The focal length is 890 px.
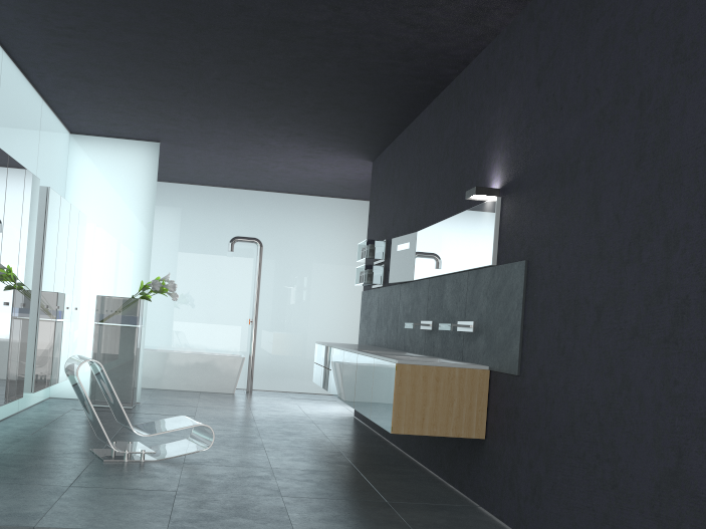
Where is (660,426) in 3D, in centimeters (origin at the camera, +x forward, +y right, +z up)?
(419, 145, -76)

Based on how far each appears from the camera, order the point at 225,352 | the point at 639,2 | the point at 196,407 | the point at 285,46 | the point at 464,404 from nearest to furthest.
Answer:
the point at 639,2 → the point at 464,404 → the point at 285,46 → the point at 196,407 → the point at 225,352

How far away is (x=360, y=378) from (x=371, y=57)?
2.96 meters

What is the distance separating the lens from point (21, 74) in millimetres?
9624

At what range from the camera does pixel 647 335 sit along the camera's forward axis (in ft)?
14.5

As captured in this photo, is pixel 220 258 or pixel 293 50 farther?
pixel 220 258

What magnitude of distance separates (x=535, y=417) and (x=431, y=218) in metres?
3.78

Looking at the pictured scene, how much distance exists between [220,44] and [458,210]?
2.64m

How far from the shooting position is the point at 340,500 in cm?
661

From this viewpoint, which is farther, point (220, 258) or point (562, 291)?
point (220, 258)

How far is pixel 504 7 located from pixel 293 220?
1046cm

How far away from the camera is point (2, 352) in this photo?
7870 mm

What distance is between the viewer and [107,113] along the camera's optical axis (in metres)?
11.4

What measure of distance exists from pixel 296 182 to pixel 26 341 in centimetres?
755

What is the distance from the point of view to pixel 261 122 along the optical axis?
1126 cm

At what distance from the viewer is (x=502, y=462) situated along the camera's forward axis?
635 cm

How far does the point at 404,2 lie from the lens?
687 cm

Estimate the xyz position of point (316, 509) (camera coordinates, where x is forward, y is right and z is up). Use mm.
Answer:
(6218, -256, -1735)

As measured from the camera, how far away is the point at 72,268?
1133 centimetres

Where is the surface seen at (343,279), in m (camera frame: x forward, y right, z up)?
(17.07, -0.18, -0.29)

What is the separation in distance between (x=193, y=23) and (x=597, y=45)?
3700 millimetres

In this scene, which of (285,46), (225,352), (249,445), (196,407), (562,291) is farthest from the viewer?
(225,352)

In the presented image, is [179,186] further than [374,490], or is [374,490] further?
[179,186]
